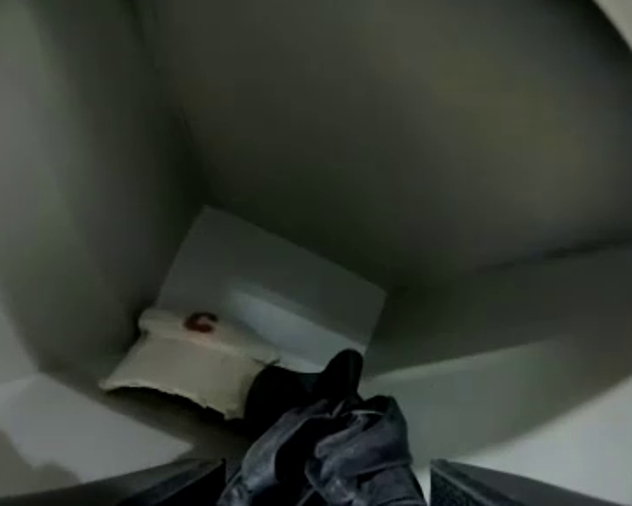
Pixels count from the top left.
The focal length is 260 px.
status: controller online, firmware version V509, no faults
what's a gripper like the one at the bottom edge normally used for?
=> grabbing and holding things
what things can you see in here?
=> a white box-like object, a cream fabric item, some dark crumpled cloth, gripper jaws
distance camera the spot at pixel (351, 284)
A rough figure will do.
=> Estimated at 15 inches.
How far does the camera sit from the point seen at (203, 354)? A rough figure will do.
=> It's about 8 inches away.
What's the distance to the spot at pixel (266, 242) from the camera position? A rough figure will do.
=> Its depth is about 14 inches.
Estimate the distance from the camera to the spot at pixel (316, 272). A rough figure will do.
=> Its depth is about 14 inches.
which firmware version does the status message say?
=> the status message says the firmware version is V509.
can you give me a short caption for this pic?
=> a gripper reaches into a dim, pale-walled space holding a few soft items and a white box-like object.
